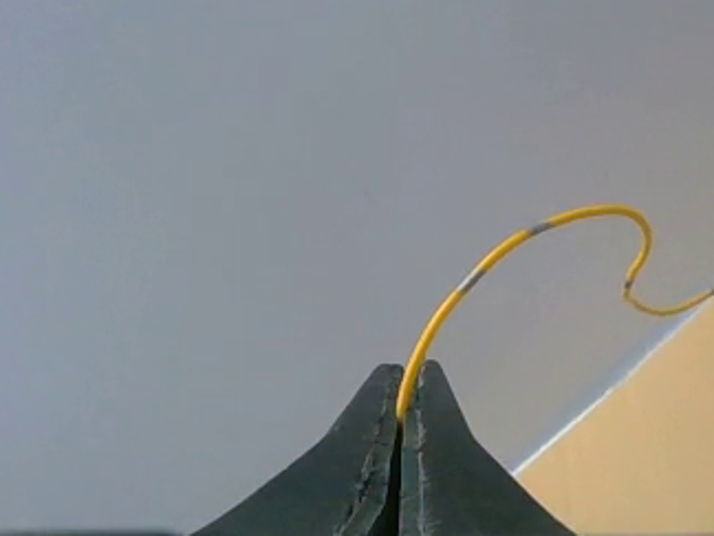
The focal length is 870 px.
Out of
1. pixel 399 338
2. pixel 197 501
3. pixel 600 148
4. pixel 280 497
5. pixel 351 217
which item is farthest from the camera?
pixel 197 501

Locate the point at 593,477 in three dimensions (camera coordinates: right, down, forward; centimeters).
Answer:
(22.5, 19.9, 80.8)

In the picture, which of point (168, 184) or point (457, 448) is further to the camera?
point (168, 184)

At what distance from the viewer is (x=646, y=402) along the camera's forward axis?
801 mm

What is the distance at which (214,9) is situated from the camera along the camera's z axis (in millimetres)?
736

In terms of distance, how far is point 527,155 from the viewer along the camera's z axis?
0.77 m

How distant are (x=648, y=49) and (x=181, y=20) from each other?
0.39 meters

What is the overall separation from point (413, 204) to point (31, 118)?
1.148ft

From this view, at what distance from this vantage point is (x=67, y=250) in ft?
2.88

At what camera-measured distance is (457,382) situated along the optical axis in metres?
0.91

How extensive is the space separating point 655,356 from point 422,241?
0.26 m

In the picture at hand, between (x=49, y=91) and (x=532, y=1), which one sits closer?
(x=532, y=1)

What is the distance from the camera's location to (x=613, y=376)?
0.88 meters

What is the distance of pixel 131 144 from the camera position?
80.9cm

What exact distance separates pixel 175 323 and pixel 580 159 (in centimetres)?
43.9

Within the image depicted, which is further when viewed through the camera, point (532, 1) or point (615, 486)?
point (615, 486)

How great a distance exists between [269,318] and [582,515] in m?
0.36

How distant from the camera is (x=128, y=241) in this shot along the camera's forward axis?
34.06 inches

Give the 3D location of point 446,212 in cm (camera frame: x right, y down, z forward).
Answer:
(8.5, -5.1, 81.2)

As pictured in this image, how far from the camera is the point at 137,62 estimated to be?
30.17 inches

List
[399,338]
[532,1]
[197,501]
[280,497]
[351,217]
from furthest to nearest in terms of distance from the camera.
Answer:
1. [197,501]
2. [399,338]
3. [351,217]
4. [532,1]
5. [280,497]

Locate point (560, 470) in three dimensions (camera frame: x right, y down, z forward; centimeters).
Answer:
(20.6, 20.4, 86.1)

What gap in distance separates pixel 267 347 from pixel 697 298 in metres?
0.44
